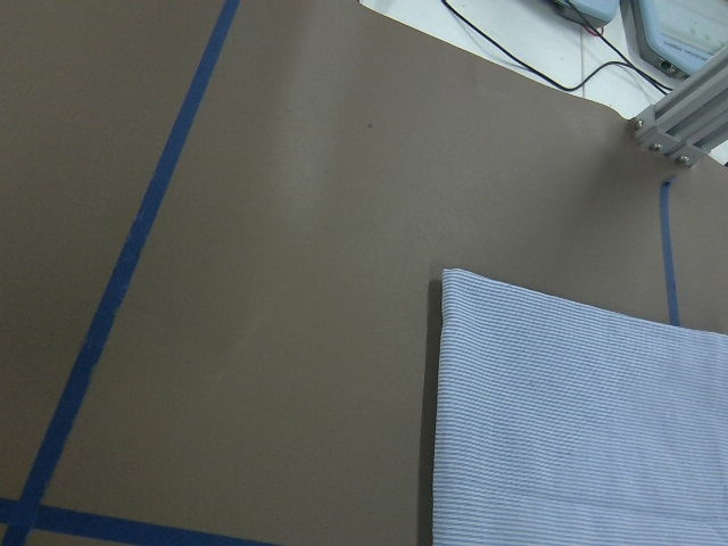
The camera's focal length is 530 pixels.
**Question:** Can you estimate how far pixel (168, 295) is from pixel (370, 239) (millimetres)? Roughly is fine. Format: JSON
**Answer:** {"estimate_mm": 131}

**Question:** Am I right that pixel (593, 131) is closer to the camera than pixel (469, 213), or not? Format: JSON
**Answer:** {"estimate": false}

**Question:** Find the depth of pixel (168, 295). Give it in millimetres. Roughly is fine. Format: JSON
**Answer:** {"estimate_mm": 293}

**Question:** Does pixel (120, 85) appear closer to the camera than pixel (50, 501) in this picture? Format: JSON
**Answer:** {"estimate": false}

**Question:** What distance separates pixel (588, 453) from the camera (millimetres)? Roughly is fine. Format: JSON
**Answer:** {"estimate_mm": 345}

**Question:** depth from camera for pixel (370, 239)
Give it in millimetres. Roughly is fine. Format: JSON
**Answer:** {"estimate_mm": 352}

